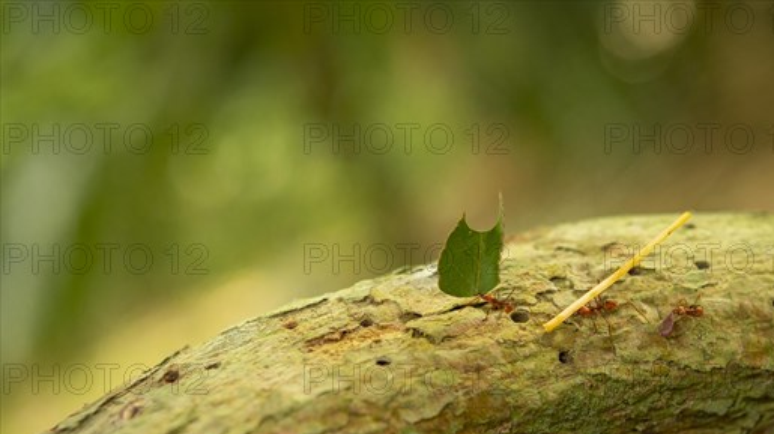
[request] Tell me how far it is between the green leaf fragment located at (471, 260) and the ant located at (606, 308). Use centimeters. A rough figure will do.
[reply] approx. 2 cm
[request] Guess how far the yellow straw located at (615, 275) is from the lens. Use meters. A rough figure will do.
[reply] approx. 0.19 m
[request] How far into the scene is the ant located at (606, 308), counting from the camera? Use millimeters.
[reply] approx. 182 mm
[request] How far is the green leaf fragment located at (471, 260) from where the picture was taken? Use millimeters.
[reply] approx. 176 mm
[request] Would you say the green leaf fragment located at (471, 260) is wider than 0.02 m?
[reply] nope
